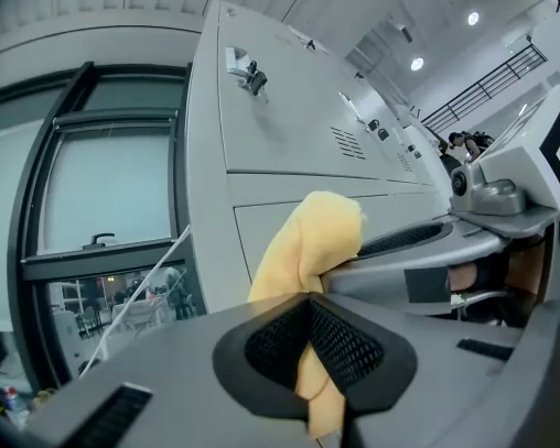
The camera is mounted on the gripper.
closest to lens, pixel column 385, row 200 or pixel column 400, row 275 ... pixel column 400, row 275
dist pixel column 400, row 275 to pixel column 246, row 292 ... 3.7 in
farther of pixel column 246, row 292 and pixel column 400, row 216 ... pixel column 400, row 216
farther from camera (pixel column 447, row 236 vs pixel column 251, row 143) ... pixel column 251, row 143
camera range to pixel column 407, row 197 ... 11.7 in
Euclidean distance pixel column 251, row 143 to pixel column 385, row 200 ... 8.8 in
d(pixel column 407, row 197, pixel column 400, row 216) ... 3.5 in
